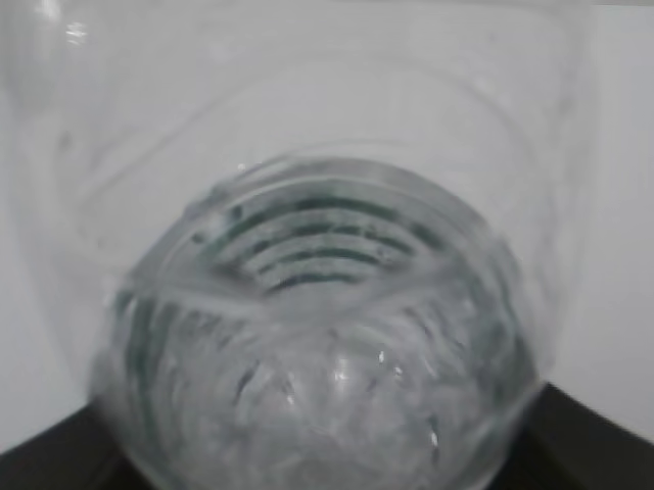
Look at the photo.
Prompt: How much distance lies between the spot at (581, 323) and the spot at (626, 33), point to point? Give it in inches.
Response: Roughly 8.8 in in a straight line.

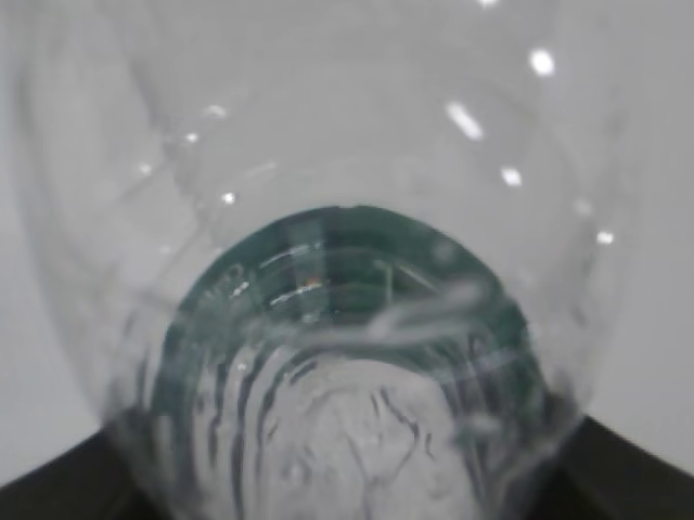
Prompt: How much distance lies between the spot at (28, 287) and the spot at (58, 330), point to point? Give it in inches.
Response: Roughly 1.3 in in a straight line.

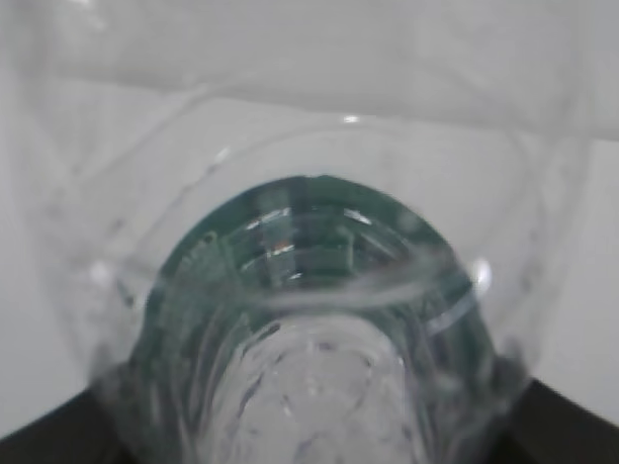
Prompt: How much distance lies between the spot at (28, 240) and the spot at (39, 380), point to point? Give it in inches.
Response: Roughly 3.7 in in a straight line.

